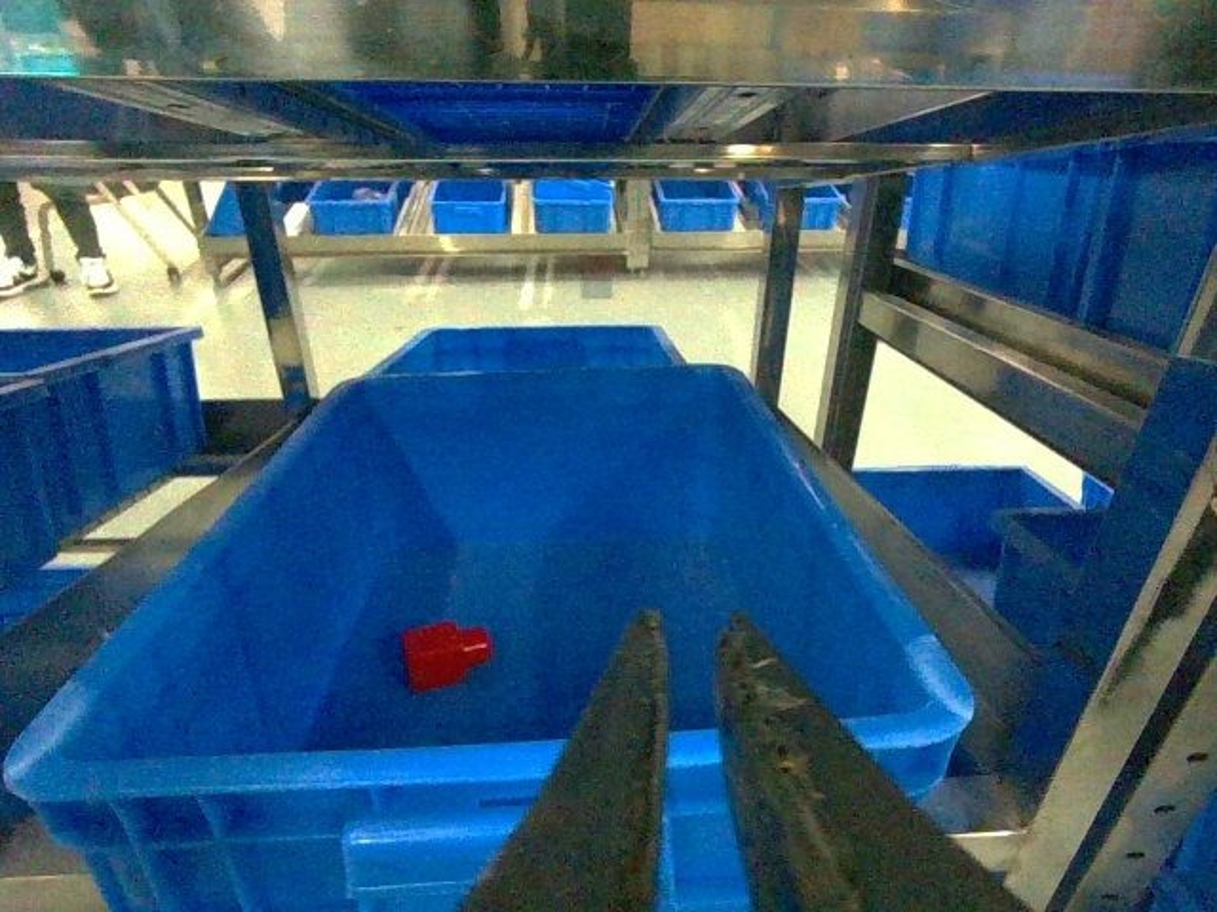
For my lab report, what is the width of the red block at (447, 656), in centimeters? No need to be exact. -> 6 centimeters
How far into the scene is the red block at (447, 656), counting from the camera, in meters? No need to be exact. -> 0.52 meters
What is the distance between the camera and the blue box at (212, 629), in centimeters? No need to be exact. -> 36 centimeters
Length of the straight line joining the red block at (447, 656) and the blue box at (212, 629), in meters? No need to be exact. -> 0.18 meters
